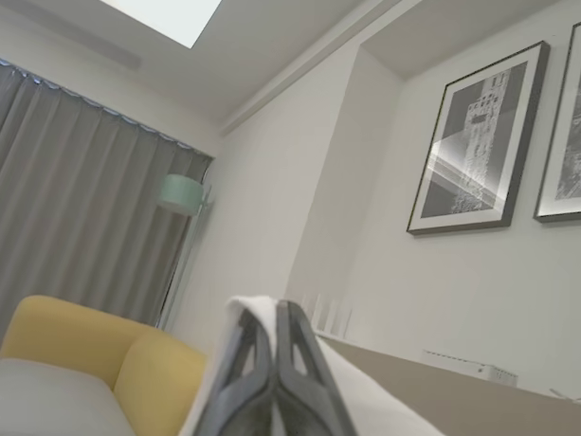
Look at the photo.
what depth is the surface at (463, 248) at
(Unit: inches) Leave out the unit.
59.1
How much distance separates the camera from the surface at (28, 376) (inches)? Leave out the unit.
74.1
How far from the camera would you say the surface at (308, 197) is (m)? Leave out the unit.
1.998
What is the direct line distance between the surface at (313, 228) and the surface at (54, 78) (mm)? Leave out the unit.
2497
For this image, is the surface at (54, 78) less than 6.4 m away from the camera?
Yes.
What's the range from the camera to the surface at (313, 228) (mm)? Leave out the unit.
1927
